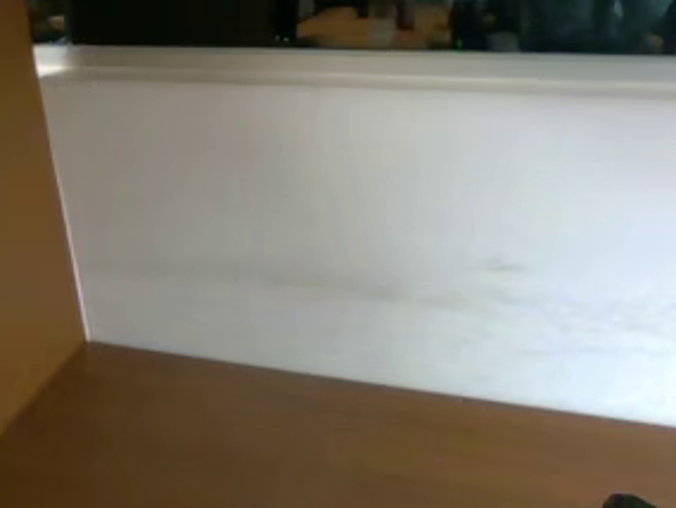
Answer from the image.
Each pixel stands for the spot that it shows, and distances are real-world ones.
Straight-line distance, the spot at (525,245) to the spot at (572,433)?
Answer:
8.5 in
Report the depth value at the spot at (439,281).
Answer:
35.0 in
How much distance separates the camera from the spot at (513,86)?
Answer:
30.9 in
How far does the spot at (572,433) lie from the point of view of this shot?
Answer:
34.8 in
